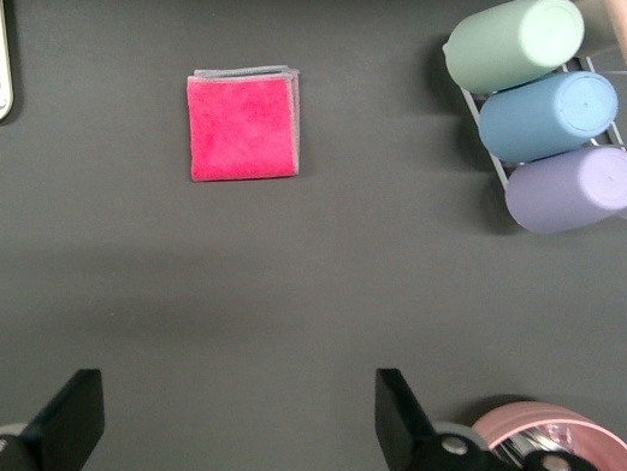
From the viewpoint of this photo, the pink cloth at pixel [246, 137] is 510 millimeters away.
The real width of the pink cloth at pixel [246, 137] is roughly 117 millimeters.
